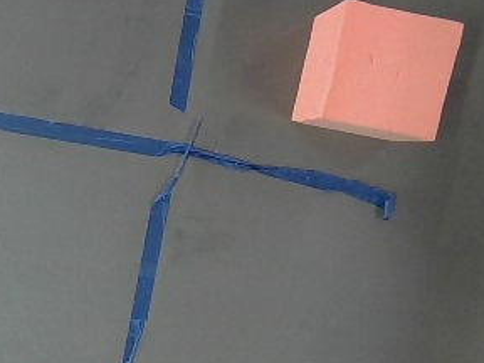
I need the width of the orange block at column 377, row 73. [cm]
8cm
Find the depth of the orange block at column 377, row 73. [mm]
387mm
